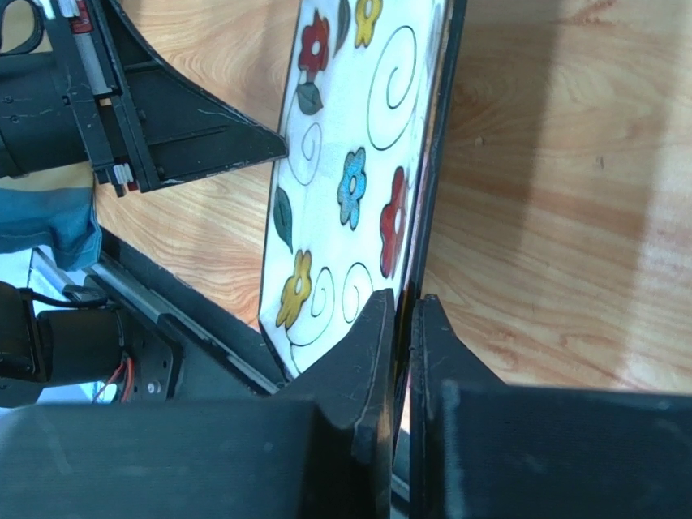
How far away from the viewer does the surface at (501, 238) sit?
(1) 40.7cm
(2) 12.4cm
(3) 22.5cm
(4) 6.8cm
3

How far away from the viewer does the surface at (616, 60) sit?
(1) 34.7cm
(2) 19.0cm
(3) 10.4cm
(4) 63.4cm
2

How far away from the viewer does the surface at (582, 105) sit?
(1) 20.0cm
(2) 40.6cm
1

